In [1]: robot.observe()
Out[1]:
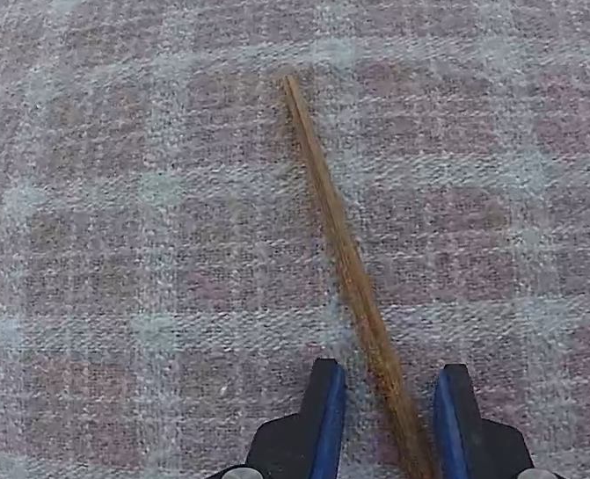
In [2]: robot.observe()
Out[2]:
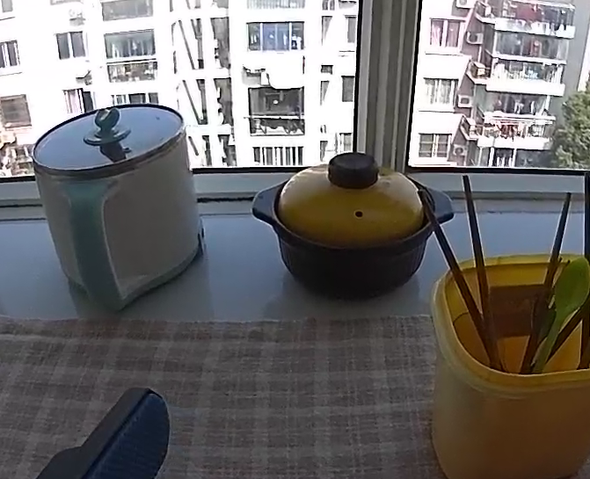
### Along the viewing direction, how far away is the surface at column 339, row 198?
The surface at column 339, row 198 sits about 20.1 inches away.

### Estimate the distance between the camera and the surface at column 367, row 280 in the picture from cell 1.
5.1 inches.

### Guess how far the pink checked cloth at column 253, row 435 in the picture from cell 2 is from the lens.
16.0 inches or so.

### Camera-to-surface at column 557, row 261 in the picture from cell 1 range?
About 5.0 inches from the camera.

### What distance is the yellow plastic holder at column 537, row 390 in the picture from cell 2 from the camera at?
Maybe 10.2 inches.

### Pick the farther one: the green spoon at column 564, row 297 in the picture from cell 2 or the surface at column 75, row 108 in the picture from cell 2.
The surface at column 75, row 108 in the picture from cell 2 is more distant.

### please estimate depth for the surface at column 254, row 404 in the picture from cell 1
I'd say 5.0 inches.

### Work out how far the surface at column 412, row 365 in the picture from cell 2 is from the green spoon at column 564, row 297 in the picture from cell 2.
Somewhere around 6.2 inches.

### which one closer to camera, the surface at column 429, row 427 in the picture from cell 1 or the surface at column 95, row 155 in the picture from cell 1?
The closer one is the surface at column 429, row 427 in the picture from cell 1.

